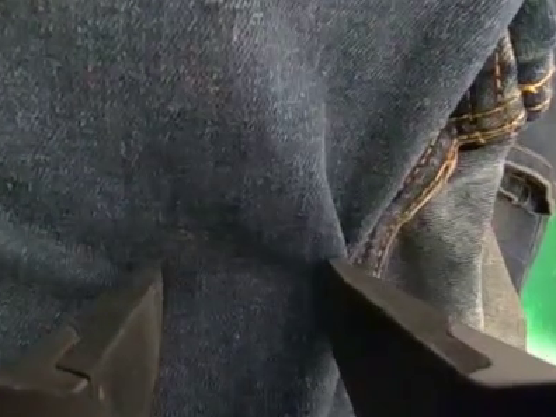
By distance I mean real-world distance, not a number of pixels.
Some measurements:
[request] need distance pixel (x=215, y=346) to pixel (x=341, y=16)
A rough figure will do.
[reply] 8cm.
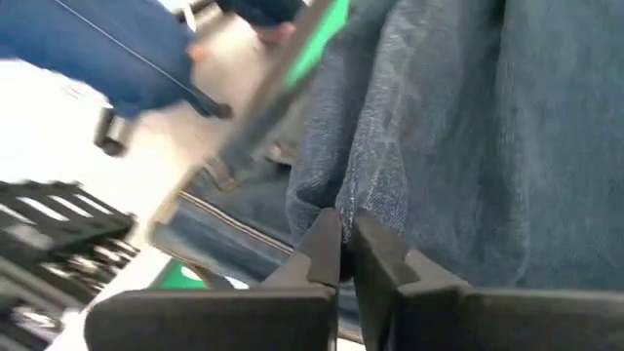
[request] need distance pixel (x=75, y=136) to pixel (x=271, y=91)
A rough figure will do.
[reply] 115cm.
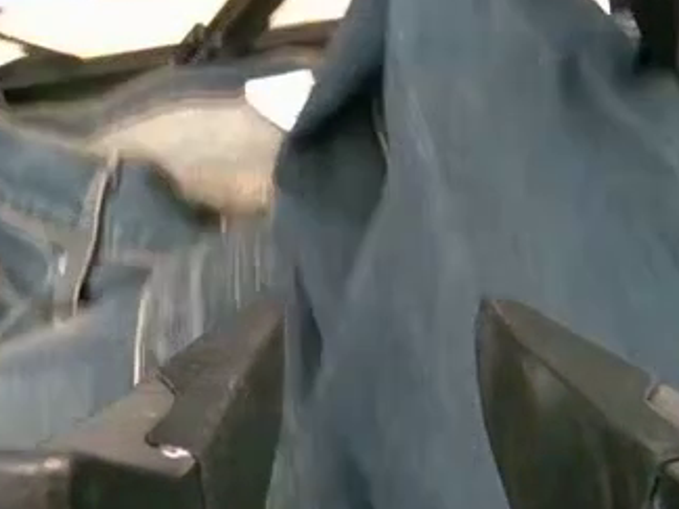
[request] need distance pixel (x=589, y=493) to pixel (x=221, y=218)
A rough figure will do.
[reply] 17cm.
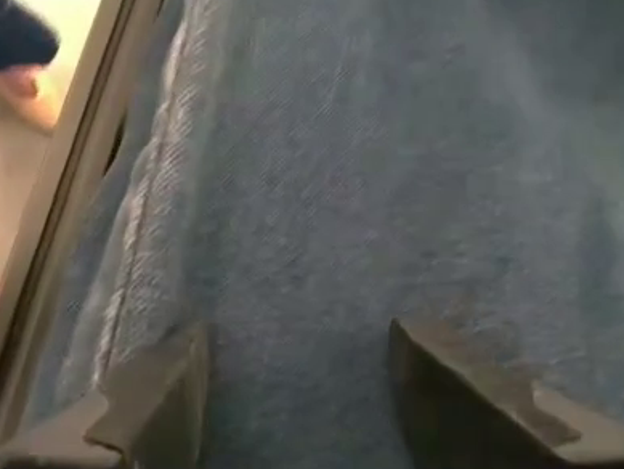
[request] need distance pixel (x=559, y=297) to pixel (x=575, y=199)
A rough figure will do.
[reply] 3cm.
